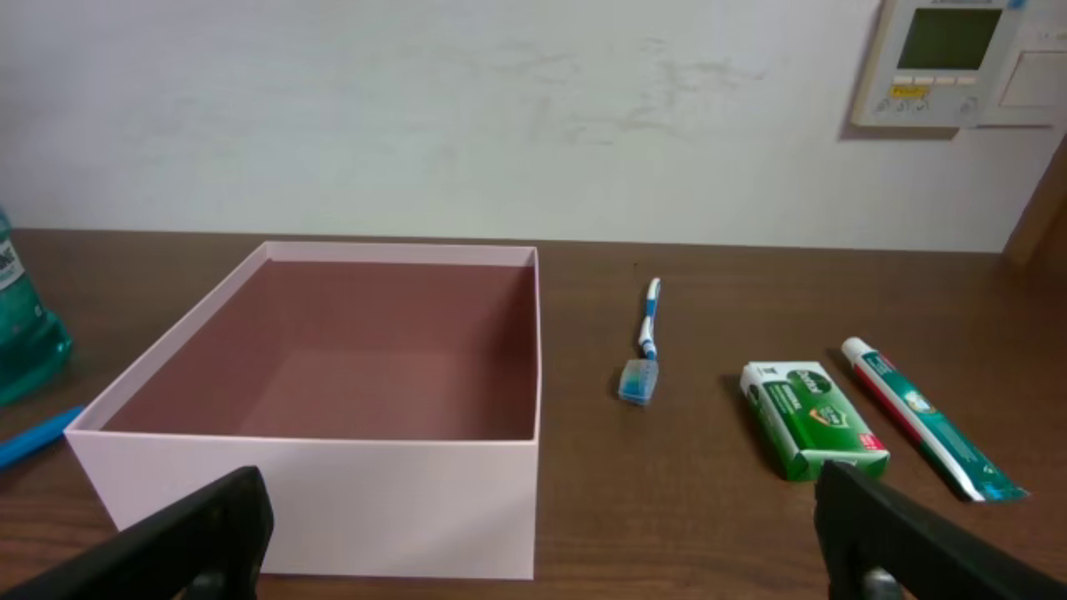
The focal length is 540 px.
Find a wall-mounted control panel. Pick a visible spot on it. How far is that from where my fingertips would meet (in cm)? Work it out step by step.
Where the fingertips would meet: pixel (527, 496), depth ≈ 9.5 cm
Wall-mounted control panel: pixel (964, 60), depth ≈ 51.7 cm
Forward = object depth − fingertip depth = 51.7 − 9.5 = 42.2 cm
Right of the fingertips ≈ 42.1 cm
Down from the fingertips ≈ -26.4 cm
Distance = √(forward² + right² + down²) = √(42.2² + 42.1² + (-26.4)²) = 65.2 cm
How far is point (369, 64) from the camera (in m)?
0.540
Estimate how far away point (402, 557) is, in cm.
24.6
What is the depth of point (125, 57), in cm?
53.9
